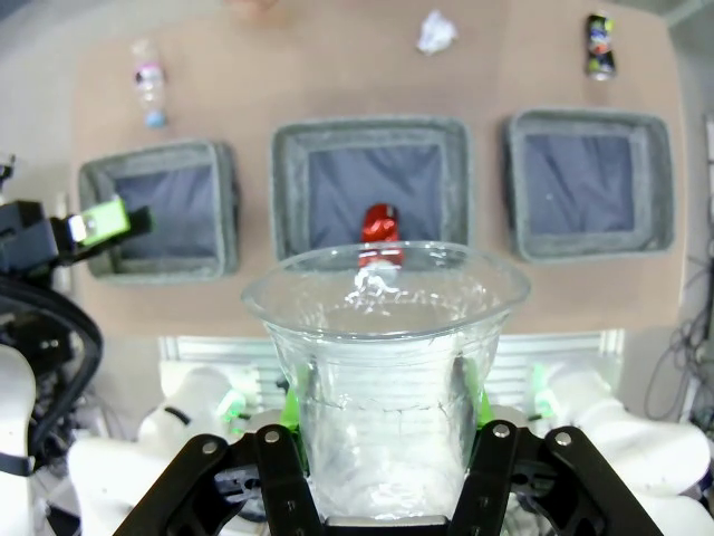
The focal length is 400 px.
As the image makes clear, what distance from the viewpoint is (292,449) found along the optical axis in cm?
10.1

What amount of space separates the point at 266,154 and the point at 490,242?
15.34 inches

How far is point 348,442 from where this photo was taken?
3.99 inches

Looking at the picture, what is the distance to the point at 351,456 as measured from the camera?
10.2 centimetres

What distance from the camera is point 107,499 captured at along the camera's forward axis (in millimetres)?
488

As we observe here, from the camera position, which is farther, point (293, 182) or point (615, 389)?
point (615, 389)

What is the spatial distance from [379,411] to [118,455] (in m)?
0.623

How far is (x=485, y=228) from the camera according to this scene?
624 mm

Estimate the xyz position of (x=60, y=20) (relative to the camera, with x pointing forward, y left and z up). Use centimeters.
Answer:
(148.5, 160.9, 140.1)

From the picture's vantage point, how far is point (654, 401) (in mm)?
1516

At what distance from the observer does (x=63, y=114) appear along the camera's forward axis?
1.565 m

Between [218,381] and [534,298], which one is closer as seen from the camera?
[534,298]

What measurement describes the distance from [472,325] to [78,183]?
74.0 cm

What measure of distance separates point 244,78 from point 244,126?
0.086 metres

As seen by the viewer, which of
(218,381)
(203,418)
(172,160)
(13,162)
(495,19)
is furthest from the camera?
(13,162)

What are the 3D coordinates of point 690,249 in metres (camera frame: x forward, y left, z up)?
(1.368, -1.485, 0.118)

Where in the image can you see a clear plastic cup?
(385, 303)

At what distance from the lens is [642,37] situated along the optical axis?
1.711ft
